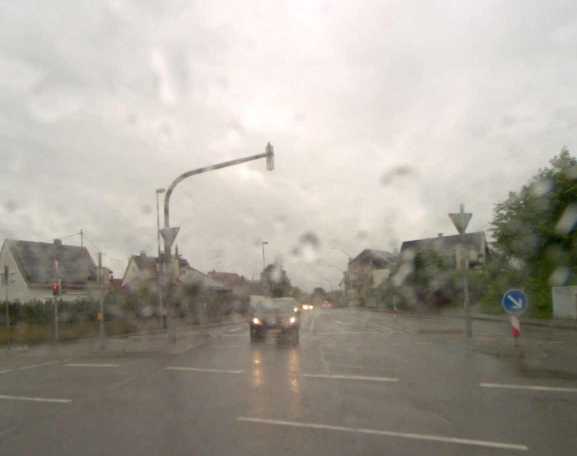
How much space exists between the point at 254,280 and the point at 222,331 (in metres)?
49.4

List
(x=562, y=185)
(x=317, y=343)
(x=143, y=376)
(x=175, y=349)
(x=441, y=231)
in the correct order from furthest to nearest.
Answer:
(x=441, y=231) > (x=562, y=185) > (x=317, y=343) > (x=175, y=349) > (x=143, y=376)

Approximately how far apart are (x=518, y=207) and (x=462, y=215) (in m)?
18.8

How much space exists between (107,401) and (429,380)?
18.9 feet

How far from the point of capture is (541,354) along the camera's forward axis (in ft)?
35.1

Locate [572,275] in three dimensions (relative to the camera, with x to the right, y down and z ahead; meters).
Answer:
(15.32, 2.85, 26.71)

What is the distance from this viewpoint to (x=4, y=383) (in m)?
8.61

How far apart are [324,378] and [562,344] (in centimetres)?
904

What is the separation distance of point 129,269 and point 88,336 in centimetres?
5140

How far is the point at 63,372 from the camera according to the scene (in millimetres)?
9880

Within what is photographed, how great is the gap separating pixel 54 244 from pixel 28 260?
195 inches

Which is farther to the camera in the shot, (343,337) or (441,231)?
(441,231)

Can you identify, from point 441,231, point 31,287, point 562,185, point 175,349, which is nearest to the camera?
point 175,349

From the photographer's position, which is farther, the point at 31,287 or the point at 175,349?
the point at 31,287

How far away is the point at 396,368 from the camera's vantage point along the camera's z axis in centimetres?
971

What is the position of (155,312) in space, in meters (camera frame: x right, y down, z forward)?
(-7.86, 4.92, 25.31)

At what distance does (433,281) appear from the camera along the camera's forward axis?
41.9 metres

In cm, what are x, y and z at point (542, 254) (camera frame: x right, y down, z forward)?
(1541, 194, 3012)

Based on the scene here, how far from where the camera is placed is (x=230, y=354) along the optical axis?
41.2 feet

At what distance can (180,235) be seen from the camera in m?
15.2

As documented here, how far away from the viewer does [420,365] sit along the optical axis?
10270 mm

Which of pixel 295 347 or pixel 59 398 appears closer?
pixel 59 398

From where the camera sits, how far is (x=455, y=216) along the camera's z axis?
15.1 meters
